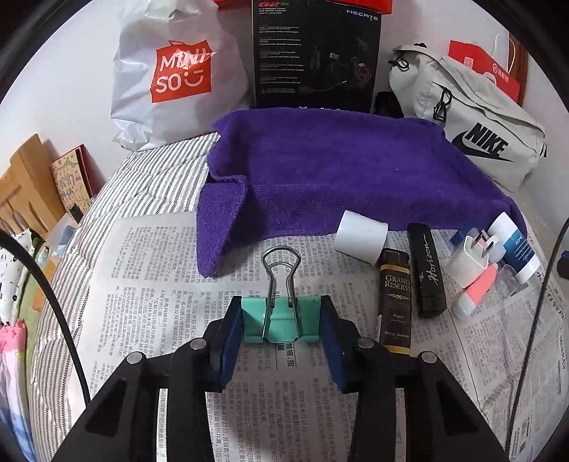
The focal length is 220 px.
what is distance of the spot at pixel x=176, y=114 to the camera
[A] 42.3 cm [B] 24.2 cm [C] 13.8 cm
Answer:
[B] 24.2 cm
Camera-to-spot at pixel x=391, y=319 range?
[A] 23.4 cm [B] 50.5 cm [C] 10.8 cm
Answer:
[C] 10.8 cm
is the spot at pixel x=241, y=107 behind the spot at pixel x=409, y=351 depth-wise
[A] No [B] Yes
Answer:
[B] Yes
Does the spot at pixel x=232, y=213 lie beyond 6.4 cm of the camera?
[A] No [B] Yes
Answer:
[B] Yes
What's the depth to the spot at pixel x=305, y=348?
[A] 10.9 cm [B] 2.6 cm [C] 5.4 cm
Answer:
[A] 10.9 cm
In this picture, how far from the camera is the spot at pixel x=294, y=274?
[A] 67.2 cm [B] 14.0 cm [C] 30.7 cm
Answer:
[B] 14.0 cm
